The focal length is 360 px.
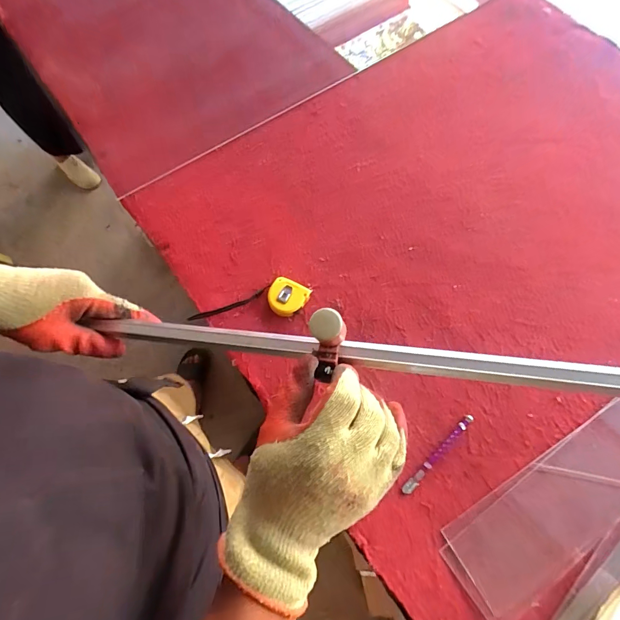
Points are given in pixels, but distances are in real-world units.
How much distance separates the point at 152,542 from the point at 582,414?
68.8 cm

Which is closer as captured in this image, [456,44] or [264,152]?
[264,152]

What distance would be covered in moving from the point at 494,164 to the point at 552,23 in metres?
0.523

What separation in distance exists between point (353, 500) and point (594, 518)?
1.759ft

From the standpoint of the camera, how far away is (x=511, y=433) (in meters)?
0.618

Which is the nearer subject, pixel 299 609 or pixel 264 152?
pixel 299 609

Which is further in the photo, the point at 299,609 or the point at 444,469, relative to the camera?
the point at 444,469

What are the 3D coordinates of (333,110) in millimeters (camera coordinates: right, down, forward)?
(53, -451, 816)

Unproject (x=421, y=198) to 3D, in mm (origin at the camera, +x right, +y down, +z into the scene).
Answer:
(236, -234, 761)

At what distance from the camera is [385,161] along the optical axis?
77.8 centimetres

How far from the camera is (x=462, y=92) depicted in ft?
2.798

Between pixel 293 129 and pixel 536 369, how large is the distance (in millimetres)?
726

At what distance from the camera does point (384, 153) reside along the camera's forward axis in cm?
78.2

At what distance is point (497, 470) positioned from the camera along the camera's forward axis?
596mm

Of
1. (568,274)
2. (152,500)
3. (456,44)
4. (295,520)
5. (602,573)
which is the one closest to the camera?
(295,520)

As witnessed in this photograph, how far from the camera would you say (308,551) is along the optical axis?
293 mm

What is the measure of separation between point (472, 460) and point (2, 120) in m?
2.441

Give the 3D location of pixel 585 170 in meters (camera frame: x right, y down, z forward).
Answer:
(0.607, -0.307, 0.793)

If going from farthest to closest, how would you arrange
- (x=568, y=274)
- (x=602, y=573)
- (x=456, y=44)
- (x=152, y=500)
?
(x=456, y=44)
(x=568, y=274)
(x=602, y=573)
(x=152, y=500)

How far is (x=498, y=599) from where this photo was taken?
1.717 ft

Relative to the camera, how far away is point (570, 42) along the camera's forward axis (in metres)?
0.918

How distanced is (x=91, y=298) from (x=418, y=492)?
1.788 feet

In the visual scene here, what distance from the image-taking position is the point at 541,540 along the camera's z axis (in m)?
0.553
